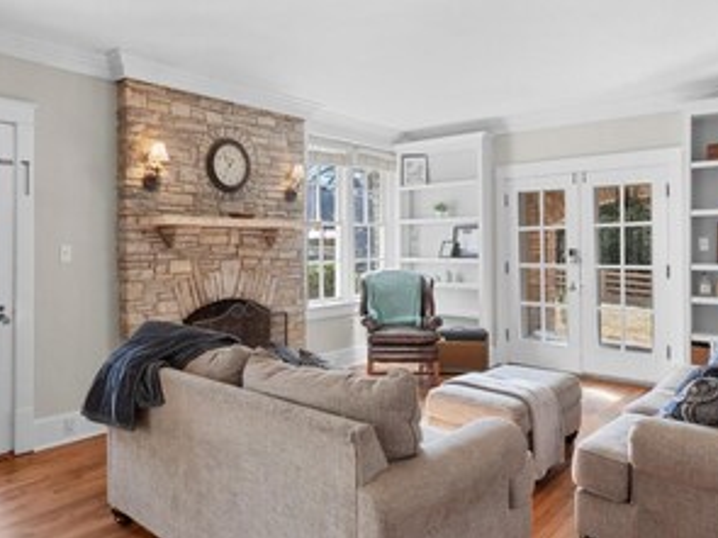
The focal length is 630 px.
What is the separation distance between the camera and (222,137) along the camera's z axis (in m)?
4.62

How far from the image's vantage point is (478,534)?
230 cm

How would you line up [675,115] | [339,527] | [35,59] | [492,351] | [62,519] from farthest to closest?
[492,351] → [675,115] → [35,59] → [62,519] → [339,527]

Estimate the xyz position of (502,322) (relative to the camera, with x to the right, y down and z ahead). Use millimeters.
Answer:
(1369, 479, 6268)

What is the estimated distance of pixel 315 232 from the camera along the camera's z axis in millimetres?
5982

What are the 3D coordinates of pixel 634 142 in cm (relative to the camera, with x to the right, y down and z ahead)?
(232, -111, 541)

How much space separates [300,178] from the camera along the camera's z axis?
17.4 feet

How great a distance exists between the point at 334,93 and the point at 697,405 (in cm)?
344

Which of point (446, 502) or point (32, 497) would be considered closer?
point (446, 502)

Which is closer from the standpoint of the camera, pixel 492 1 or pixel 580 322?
pixel 492 1

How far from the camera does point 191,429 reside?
245 cm

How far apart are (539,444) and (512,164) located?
3348 mm

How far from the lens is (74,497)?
10.4 ft

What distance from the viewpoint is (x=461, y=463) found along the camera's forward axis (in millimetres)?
2159

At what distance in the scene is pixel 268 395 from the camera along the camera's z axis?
2229 millimetres

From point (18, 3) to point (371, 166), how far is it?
3.91 meters

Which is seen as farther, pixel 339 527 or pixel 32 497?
pixel 32 497

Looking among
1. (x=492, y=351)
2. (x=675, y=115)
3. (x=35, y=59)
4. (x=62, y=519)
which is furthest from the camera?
(x=492, y=351)

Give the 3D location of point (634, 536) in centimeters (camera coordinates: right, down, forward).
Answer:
(103, 100, 257)

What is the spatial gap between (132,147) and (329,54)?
4.68ft

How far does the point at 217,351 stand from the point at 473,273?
431 centimetres

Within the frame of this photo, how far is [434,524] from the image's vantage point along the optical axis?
2.03m

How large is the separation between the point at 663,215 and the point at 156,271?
406 cm
